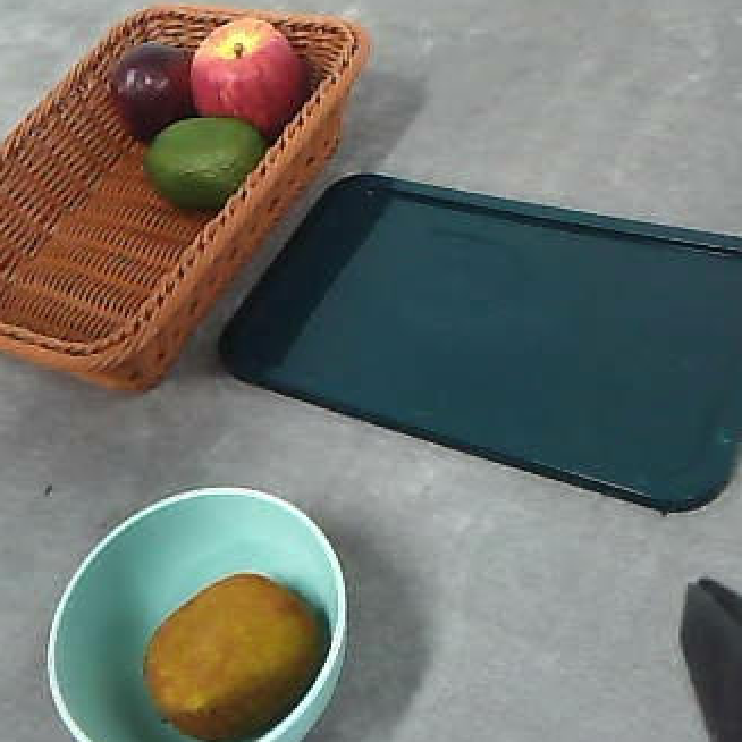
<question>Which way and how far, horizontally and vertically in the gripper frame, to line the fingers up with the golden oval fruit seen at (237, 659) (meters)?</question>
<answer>To center the golden oval fruit seen at (237, 659) on the tool axis, the gripper moves 0.028 meters left and 0.178 meters down.</answer>
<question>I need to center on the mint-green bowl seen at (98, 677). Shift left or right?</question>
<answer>Left!</answer>
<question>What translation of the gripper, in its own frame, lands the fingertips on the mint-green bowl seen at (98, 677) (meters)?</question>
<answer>Measured from the fingertips in the end effector's frame, the mint-green bowl seen at (98, 677) lies 0.084 meters left, 0.193 meters down and 0.236 meters forward.</answer>
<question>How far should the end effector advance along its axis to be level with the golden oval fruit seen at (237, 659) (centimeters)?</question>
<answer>It's 22.8 centimeters.</answer>
